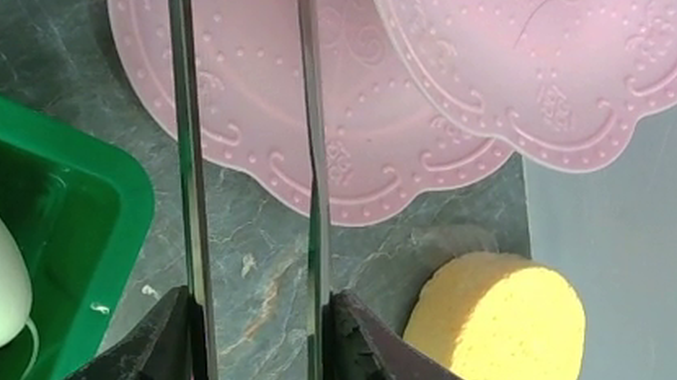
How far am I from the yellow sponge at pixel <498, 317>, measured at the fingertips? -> 21.6 cm
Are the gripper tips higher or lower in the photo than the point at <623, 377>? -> Higher
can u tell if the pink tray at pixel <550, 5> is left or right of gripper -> Right
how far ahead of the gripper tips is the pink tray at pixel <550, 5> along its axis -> 11.2 cm
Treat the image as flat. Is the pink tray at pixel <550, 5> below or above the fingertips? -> Above
